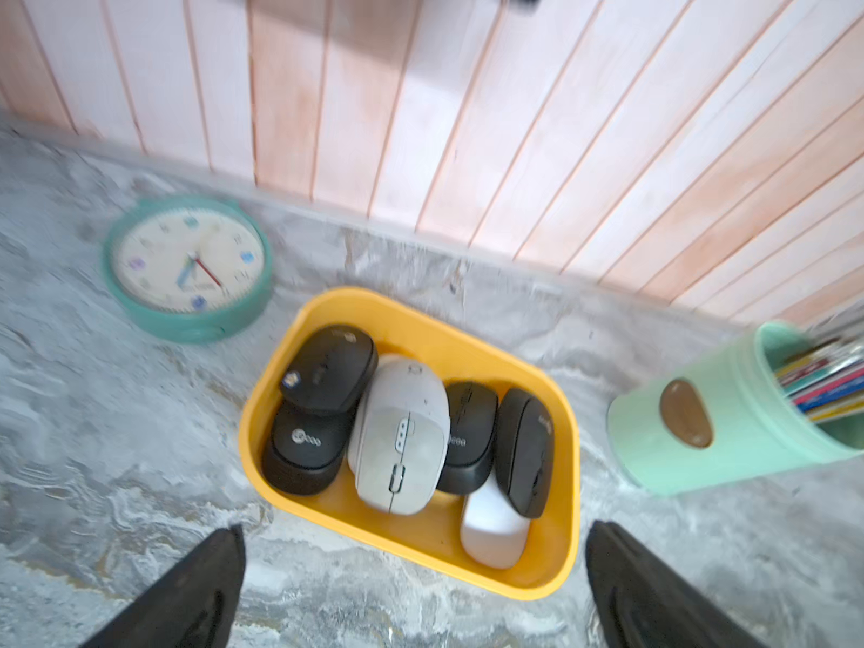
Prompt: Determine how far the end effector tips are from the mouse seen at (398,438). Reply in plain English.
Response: The straight-line distance between the gripper tips and the mouse seen at (398,438) is 15.5 centimetres.

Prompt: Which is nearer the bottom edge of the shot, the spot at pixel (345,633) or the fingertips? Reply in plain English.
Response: The spot at pixel (345,633) is closer to the bottom edge than the fingertips.

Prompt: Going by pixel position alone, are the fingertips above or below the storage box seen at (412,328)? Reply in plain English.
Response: The fingertips appear below the storage box seen at (412,328) in the image.

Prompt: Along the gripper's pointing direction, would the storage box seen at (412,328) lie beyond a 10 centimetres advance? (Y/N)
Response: Y

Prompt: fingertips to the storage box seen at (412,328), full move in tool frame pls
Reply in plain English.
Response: Using the gripper's own axes, the move from the fingertips to the storage box seen at (412,328) is 0.3 centimetres to the left, 4.8 centimetres down and 21.3 centimetres forward.

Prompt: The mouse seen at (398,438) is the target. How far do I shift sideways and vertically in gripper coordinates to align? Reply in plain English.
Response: In gripper coordinates, pointing the fingers straight at the mouse seen at (398,438) calls for a shift of 1.1 centimetres to the left and 8.5 centimetres down.

